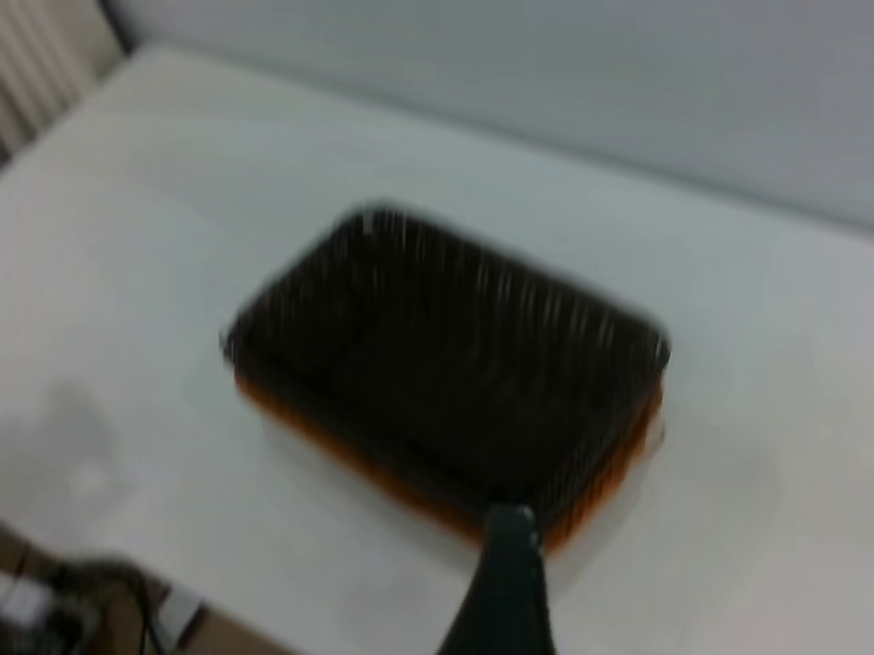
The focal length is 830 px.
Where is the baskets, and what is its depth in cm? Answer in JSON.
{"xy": [451, 396], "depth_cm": 69.5}
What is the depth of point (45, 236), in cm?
89.4
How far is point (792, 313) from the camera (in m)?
0.73
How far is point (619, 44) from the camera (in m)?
0.75
